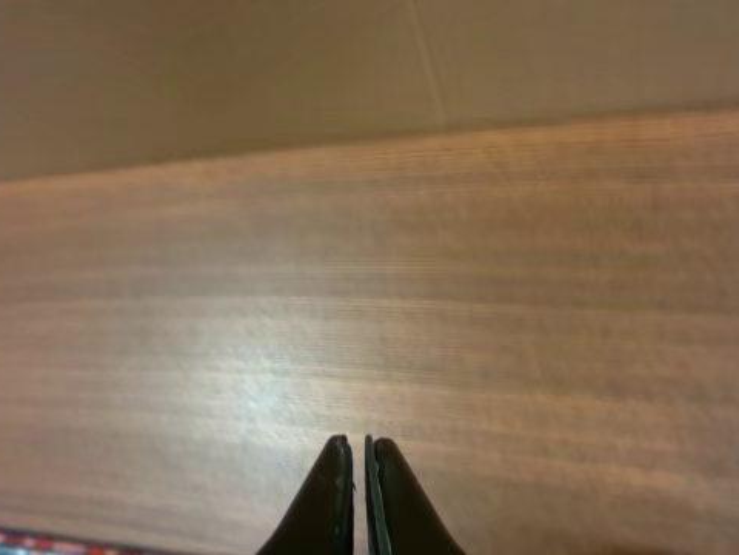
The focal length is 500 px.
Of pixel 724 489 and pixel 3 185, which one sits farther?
pixel 3 185

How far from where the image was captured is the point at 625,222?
0.235m

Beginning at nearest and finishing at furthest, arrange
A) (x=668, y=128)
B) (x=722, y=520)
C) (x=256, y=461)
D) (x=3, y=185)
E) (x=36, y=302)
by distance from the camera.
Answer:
1. (x=722, y=520)
2. (x=668, y=128)
3. (x=256, y=461)
4. (x=36, y=302)
5. (x=3, y=185)

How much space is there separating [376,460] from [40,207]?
40.0 centimetres

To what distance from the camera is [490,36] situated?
0.657 feet

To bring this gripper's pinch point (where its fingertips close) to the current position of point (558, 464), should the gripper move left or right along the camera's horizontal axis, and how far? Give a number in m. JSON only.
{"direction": "right", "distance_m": 0.083}

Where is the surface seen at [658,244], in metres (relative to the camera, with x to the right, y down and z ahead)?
(0.132, -0.015, 0.228)

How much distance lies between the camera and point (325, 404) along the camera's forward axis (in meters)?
0.261

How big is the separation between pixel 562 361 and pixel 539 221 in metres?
0.070

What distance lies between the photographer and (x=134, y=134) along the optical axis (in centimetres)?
31.0

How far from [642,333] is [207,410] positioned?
0.228 metres

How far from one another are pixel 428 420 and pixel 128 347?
0.197 meters

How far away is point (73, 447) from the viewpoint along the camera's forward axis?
0.309m

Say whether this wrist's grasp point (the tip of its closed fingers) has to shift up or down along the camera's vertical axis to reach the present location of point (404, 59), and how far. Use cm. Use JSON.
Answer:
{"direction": "up", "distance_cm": 13.1}

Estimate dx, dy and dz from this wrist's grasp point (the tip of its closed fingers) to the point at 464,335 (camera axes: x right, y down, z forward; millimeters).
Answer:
(47, -6, 151)

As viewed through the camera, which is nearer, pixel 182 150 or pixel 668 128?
pixel 668 128

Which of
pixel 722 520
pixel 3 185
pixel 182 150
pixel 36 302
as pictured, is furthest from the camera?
pixel 3 185

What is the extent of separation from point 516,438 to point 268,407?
130mm

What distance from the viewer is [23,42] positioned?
232 millimetres

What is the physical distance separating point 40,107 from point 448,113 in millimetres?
234

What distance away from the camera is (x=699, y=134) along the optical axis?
0.233 m

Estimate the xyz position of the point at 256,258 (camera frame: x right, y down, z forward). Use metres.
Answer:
(-0.068, -0.011, 0.299)

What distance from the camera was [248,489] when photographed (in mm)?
263

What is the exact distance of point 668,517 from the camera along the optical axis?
7.86 inches

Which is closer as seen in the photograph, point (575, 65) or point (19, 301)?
point (575, 65)

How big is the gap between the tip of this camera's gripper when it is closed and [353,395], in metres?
0.165

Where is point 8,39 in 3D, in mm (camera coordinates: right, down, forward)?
(-170, -112, 232)
